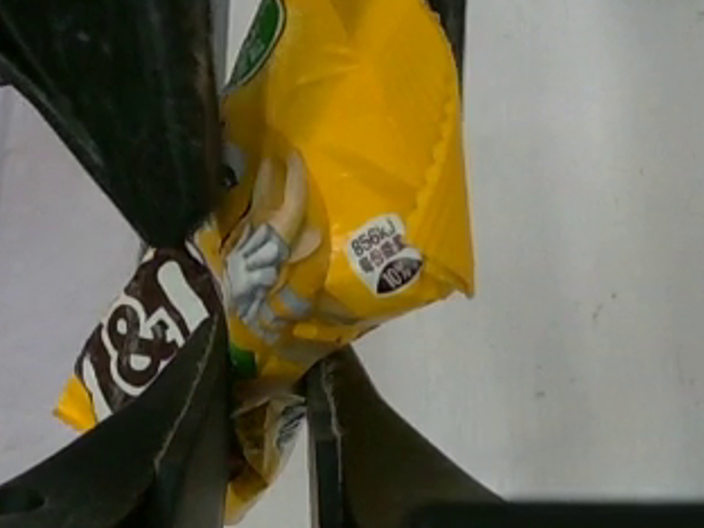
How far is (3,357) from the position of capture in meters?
0.42

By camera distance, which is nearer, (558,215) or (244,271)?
(244,271)

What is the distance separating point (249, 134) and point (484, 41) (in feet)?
0.81

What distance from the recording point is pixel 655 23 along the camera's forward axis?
318mm

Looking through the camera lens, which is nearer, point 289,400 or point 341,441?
point 341,441

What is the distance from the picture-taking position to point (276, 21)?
0.12 metres

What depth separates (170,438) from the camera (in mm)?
92

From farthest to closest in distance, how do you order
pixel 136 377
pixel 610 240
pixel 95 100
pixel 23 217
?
pixel 23 217 → pixel 610 240 → pixel 136 377 → pixel 95 100

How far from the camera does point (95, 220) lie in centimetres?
41.5

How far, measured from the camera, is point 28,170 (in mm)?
448

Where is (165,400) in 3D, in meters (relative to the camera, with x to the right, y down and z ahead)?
(-0.022, 0.016, 0.104)

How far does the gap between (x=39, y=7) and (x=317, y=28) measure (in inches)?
1.44

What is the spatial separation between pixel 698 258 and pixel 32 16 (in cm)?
23.6

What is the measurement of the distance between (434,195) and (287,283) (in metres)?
0.02

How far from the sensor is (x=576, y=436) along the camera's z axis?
0.29 m

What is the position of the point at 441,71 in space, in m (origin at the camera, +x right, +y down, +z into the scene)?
(0.011, -0.025, 0.115)

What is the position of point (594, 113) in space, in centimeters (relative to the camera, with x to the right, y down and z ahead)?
(8.7, -5.4, 31.9)

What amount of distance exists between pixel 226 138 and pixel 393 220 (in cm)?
3.2

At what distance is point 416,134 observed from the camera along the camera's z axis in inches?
4.36

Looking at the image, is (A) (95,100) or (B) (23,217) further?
(B) (23,217)

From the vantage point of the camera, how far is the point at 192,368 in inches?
4.60

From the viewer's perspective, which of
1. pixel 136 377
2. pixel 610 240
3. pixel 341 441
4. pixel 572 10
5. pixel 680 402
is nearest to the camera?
pixel 341 441

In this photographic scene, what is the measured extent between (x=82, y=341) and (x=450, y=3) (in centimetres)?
30.3
